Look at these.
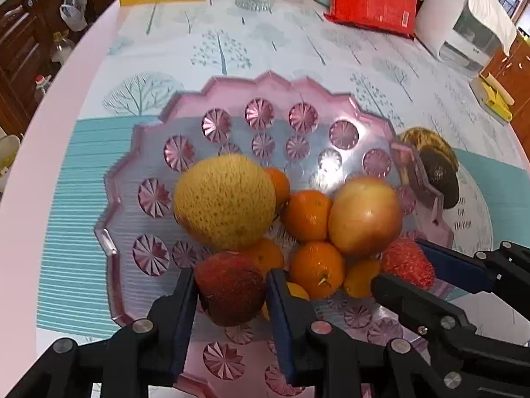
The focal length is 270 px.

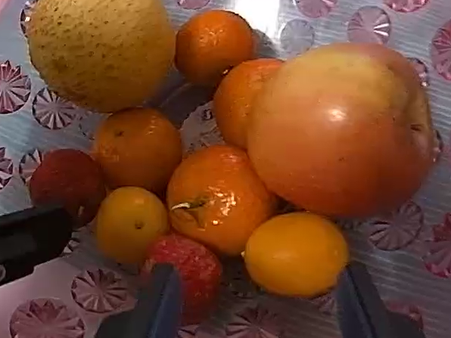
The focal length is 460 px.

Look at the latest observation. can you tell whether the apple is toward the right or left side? Right.
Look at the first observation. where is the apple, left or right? Right.
